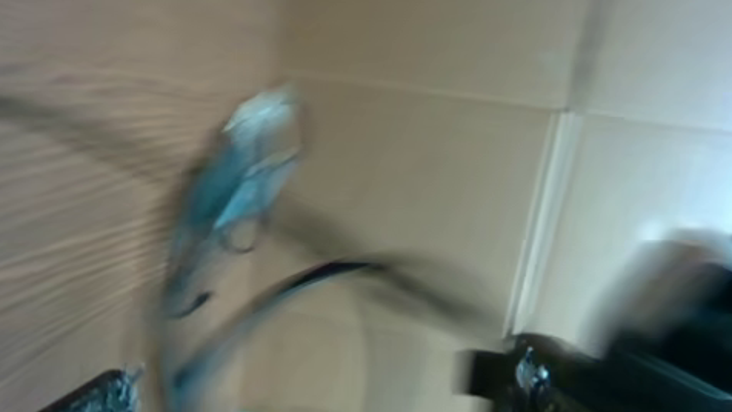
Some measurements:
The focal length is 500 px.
Between the spot at pixel <123, 106> and the spot at pixel <720, 191>, the one that comes first in depth is the spot at pixel <123, 106>.
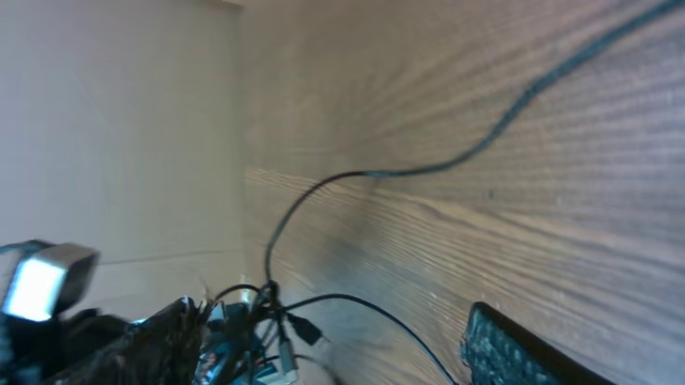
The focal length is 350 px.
Between the spot at pixel <444, 288> and the spot at pixel <626, 289>, the one that comes first in depth is the spot at pixel <626, 289>.
